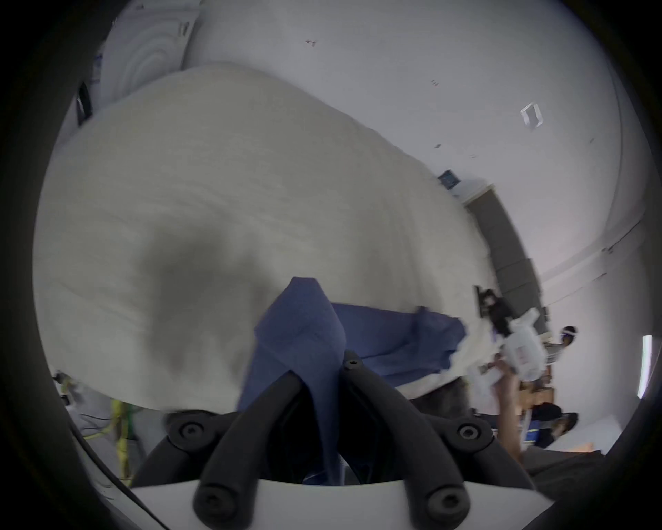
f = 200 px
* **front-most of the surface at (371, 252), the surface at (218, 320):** surface at (218, 320)
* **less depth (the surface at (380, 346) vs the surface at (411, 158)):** surface at (380, 346)
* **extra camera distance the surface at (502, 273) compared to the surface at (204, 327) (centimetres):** 76.3
